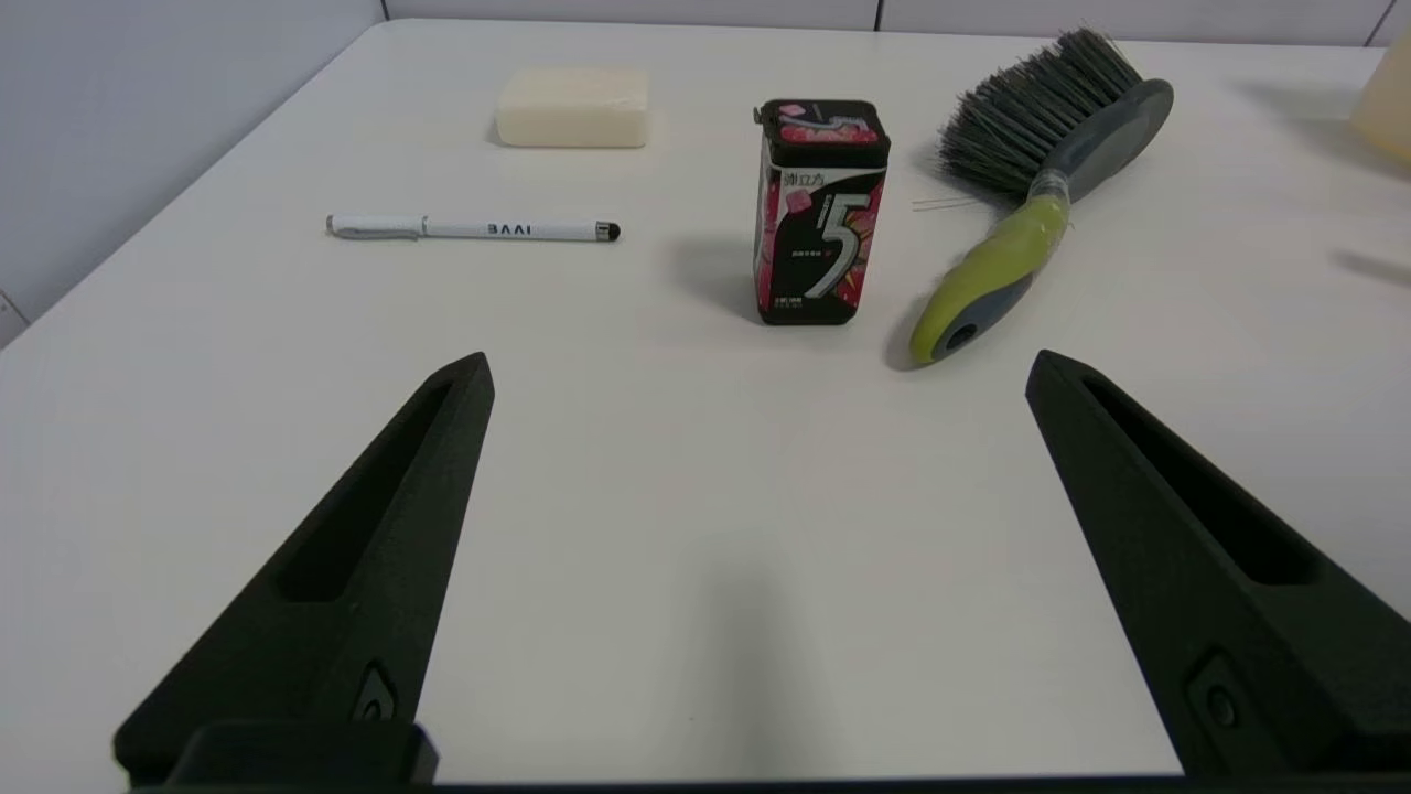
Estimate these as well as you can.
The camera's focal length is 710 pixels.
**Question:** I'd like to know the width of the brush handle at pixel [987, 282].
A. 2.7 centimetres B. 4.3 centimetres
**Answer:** A

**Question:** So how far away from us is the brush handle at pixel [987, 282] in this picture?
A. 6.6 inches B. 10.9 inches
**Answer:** B

